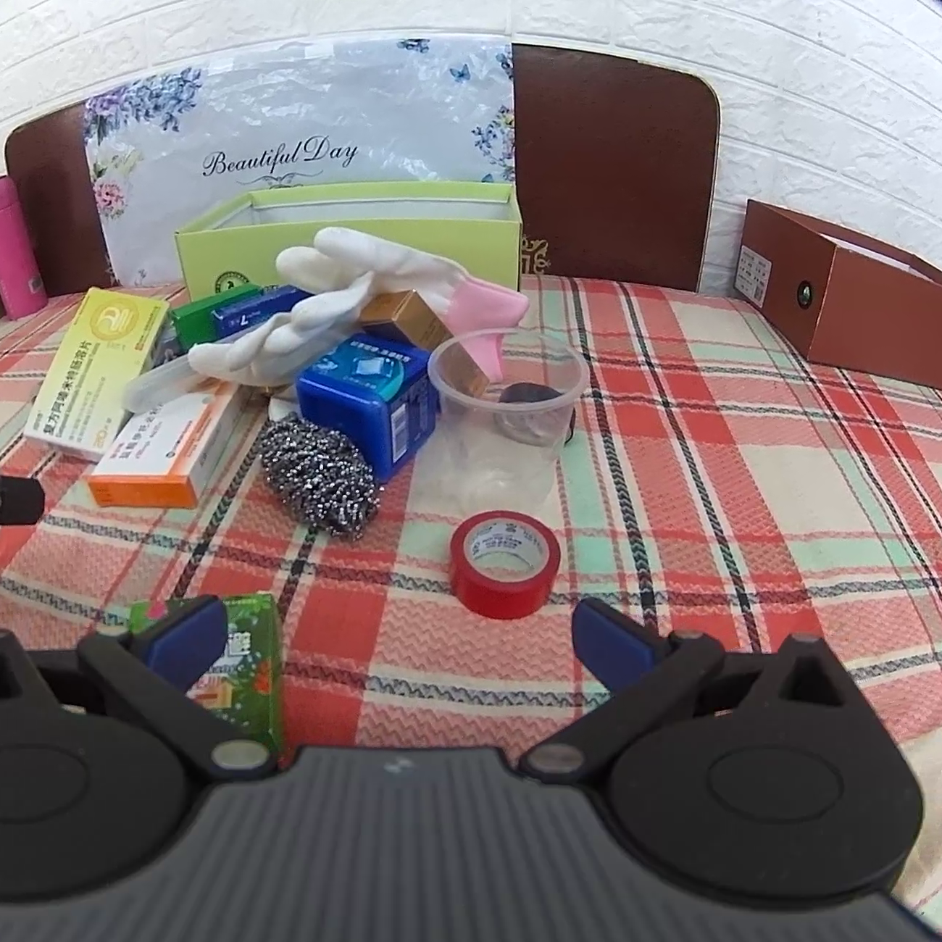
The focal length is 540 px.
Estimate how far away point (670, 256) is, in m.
0.48
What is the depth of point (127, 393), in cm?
29.4
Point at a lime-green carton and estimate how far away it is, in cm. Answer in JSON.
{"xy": [469, 224], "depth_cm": 35.4}
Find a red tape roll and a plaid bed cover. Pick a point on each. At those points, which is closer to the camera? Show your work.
Red tape roll: at (494, 590), depth ≈ 20.4 cm
Plaid bed cover: at (751, 495), depth ≈ 25.9 cm
Compare the depths: 20.4 < 25.9
Answer: red tape roll
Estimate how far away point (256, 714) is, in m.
0.16
